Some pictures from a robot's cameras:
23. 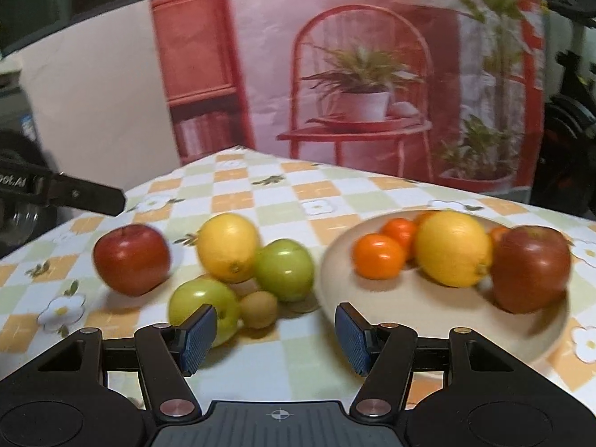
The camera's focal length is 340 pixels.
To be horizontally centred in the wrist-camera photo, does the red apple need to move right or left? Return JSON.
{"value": "right"}
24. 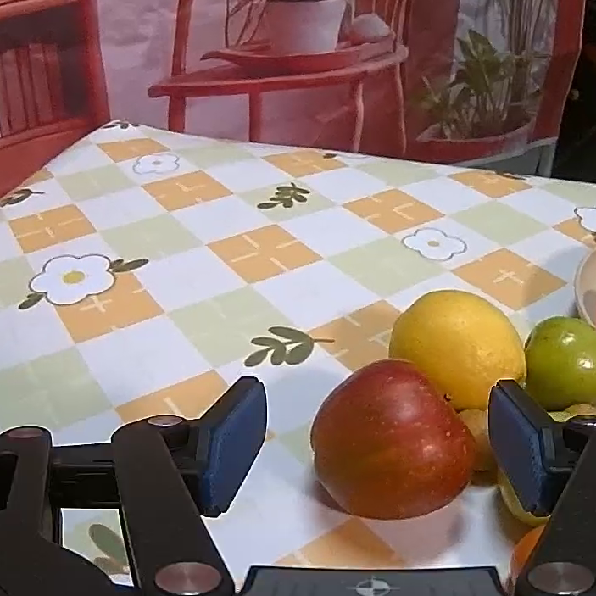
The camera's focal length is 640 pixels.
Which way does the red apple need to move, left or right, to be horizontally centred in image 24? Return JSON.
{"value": "left"}
